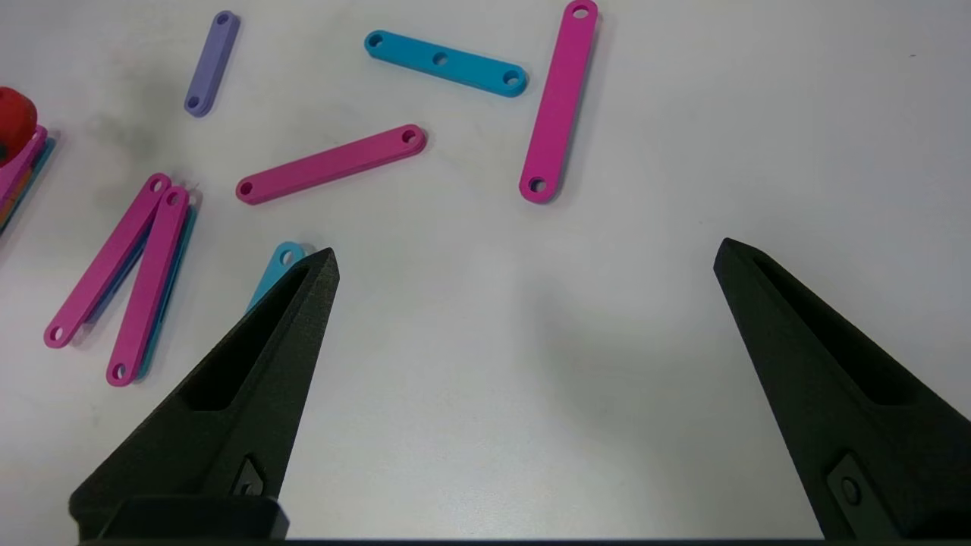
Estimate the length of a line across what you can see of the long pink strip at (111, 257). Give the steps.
Actual size ~ 12.9 cm
Edge pixels: (51, 346), (166, 176)
Size in the image = sqrt((166 - 51)**2 + (346 - 176)**2) = 205 px
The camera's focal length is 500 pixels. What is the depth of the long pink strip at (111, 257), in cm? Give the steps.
Depth = focal length * actual size / size in the image = 500 * 12.9 / 205 = 31.5 cm
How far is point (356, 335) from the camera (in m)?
0.276
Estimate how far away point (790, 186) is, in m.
0.246
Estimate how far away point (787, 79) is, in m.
0.261
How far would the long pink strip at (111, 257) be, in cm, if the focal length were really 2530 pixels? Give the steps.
Depth = focal length * actual size / size in the image = 2530 * 12.9 / 205 = 159.2 cm
